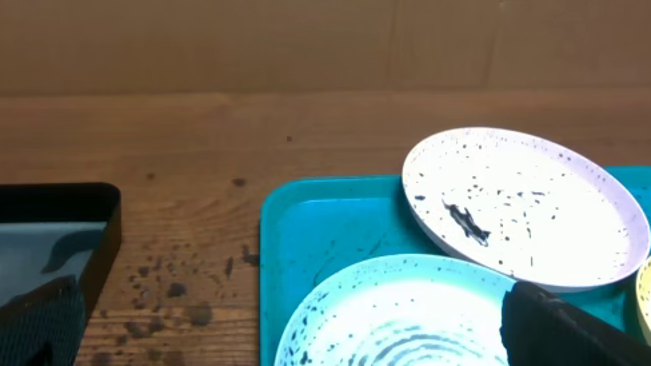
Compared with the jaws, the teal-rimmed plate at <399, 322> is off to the right.
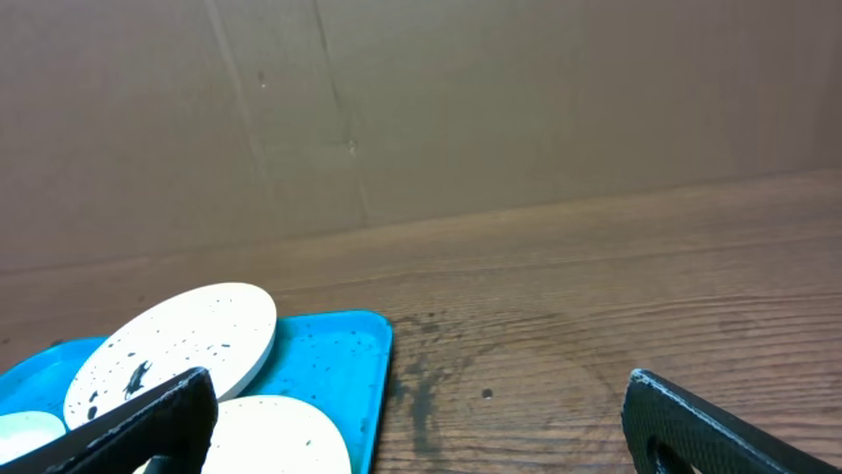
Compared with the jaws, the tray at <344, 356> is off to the left.
